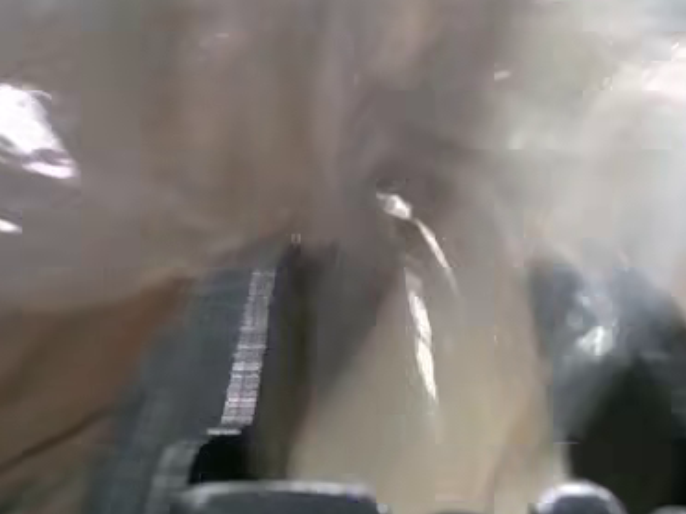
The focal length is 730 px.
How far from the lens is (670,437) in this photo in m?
0.067

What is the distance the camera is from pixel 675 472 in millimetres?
66

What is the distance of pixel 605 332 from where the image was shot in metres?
0.078

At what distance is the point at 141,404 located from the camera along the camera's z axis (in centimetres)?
6.7

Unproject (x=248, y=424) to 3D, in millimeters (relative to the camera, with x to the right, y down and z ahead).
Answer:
(-8, 15, 64)

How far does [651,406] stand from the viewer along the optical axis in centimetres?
7.0

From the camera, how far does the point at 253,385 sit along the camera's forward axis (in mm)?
68

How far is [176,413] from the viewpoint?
0.066 metres

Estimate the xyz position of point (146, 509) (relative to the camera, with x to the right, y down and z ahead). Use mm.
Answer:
(-16, 20, 59)

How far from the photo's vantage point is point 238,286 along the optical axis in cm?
8.2

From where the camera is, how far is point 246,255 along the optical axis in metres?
0.087
